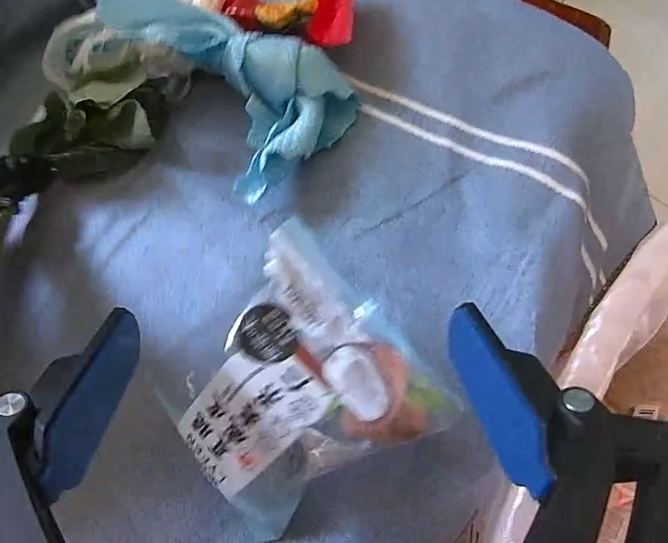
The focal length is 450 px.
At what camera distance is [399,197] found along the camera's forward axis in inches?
7.38

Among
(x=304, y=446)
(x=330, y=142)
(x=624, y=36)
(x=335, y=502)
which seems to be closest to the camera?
(x=304, y=446)

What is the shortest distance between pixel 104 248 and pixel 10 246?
2.59 inches

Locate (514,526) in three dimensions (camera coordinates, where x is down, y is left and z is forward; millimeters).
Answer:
(73, -50, 101)

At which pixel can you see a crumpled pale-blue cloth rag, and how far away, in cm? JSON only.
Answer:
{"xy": [282, 71], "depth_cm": 18.0}

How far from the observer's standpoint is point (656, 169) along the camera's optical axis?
67.7cm

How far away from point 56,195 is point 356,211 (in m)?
0.16

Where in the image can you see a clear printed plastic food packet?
(304, 387)

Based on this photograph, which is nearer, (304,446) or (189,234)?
(304,446)

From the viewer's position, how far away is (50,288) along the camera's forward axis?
0.18 metres

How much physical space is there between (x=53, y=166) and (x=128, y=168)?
4.0 cm

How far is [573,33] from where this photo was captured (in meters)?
0.21

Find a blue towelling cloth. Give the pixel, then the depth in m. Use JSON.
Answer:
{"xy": [448, 71], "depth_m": 0.207}

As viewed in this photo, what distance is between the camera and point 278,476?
11.6 centimetres

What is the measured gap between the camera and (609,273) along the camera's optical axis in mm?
210

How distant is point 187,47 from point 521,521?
22.5cm

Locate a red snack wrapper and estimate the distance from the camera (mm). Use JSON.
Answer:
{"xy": [319, 2], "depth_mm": 193}

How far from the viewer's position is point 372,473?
5.82 inches

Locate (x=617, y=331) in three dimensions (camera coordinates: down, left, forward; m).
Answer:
(0.022, -0.087, 0.116)

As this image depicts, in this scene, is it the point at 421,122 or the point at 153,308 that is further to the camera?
the point at 421,122

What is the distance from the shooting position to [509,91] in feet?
0.64
